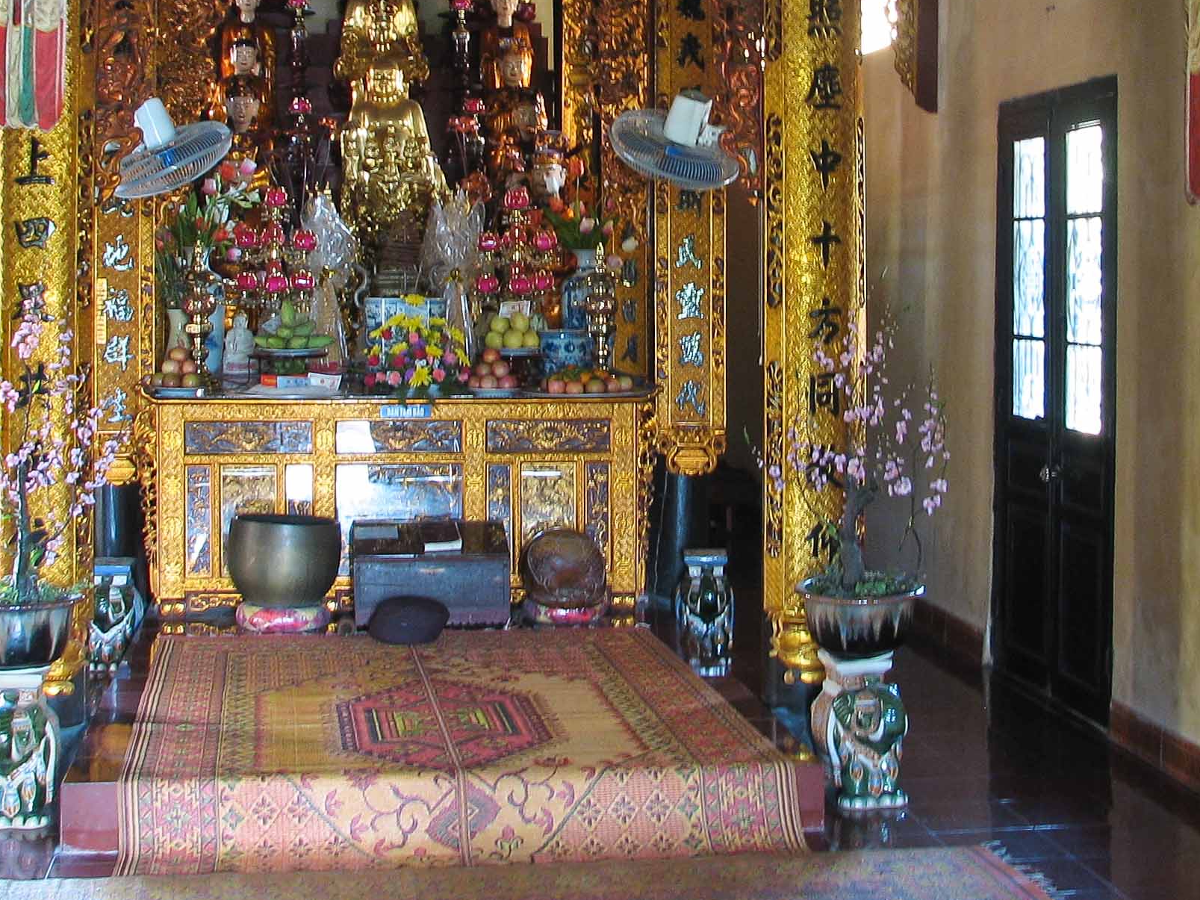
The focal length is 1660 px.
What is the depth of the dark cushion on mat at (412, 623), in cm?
619.1
